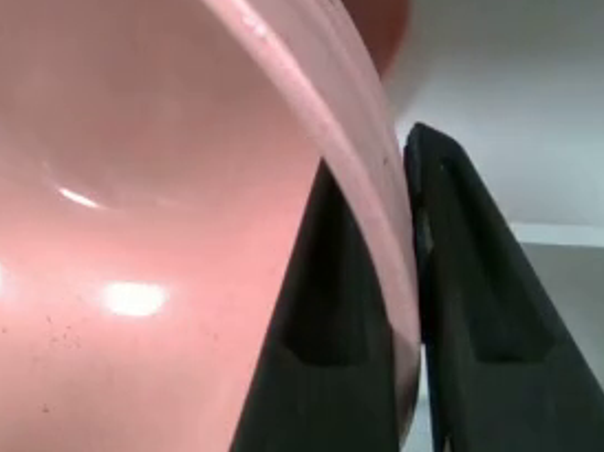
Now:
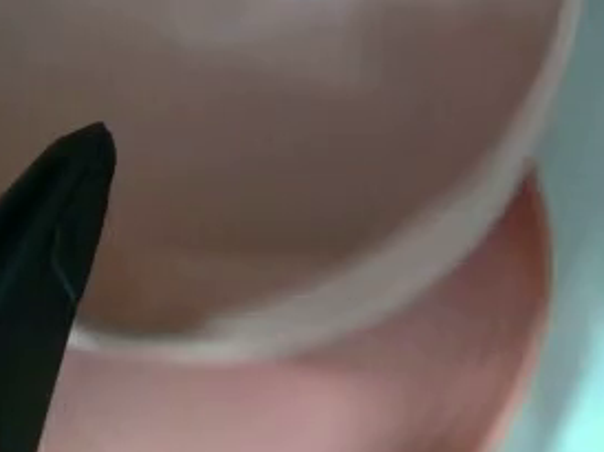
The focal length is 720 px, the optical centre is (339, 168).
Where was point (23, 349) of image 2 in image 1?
on the gripper
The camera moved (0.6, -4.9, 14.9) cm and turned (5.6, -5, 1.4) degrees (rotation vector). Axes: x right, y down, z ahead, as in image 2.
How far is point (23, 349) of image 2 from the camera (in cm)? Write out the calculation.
Match in image 1: it moves with the camera, so can't triangulate
Estimated depth ≈ 8.5 cm
